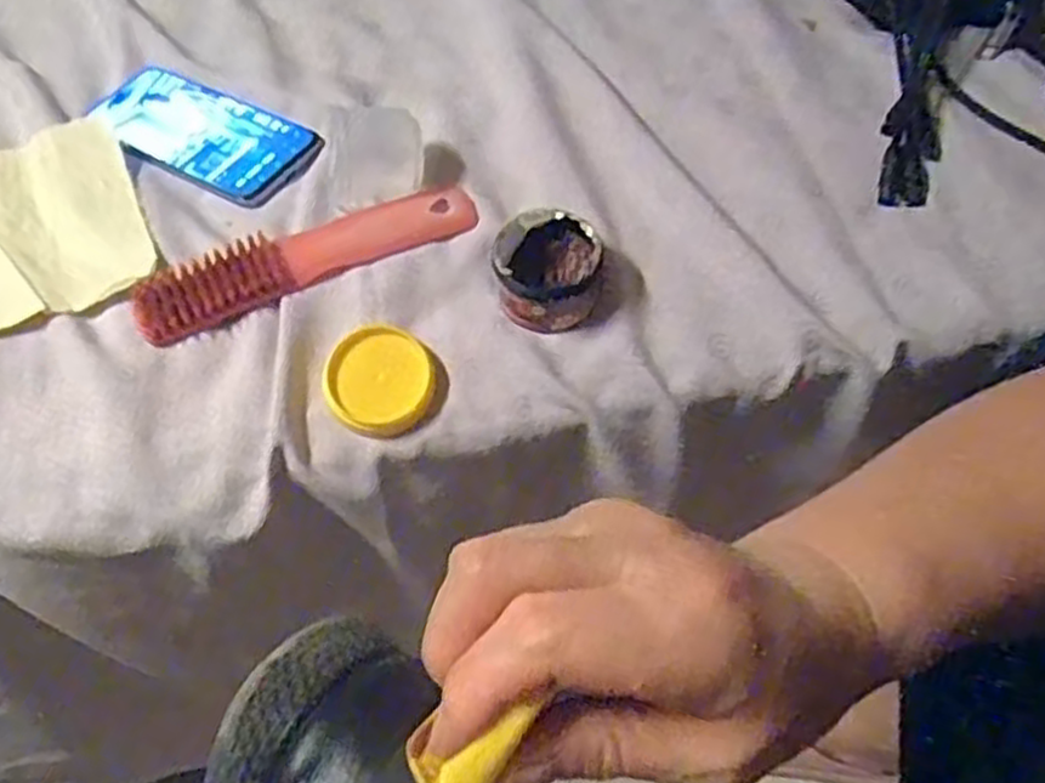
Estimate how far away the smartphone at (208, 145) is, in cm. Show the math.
Edge pixels: (110, 96), (297, 177)
Physical size parallel to the image plane: about 13.2 cm
Size in the image = sqrt((297 - 110)^2 + (177 - 96)^2) = 204 px
Focal length: about 890 px
Depth = focal length * physical size / size in the image = 890 * 13.2 / 204 = 57.6 cm
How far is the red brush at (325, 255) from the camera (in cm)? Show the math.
Edge pixels: (133, 321), (469, 194)
Physical size parallel to the image plane: about 19.7 cm
Size in the image = sqrt((469 - 133)^2 + (321 - 194)^2) = 359 px
Depth = focal length * physical size / size in the image = 890 * 19.7 / 359 = 48.8 cm
